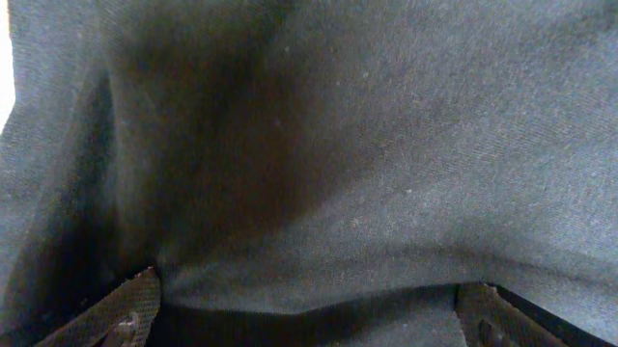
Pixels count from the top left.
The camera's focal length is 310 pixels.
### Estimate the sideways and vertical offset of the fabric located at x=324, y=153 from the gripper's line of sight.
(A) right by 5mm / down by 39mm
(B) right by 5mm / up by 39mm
(B)

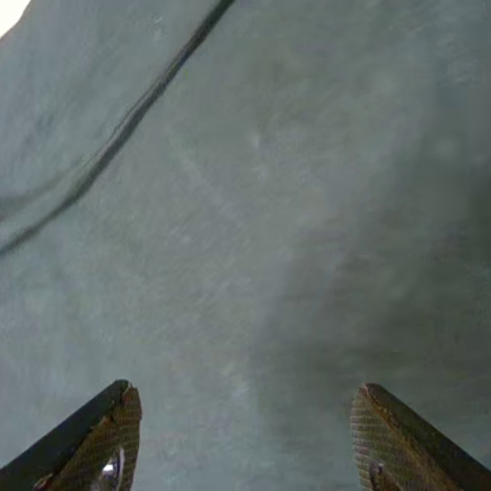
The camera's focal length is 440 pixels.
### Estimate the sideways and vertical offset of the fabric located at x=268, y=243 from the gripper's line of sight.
right by 9mm / up by 0mm

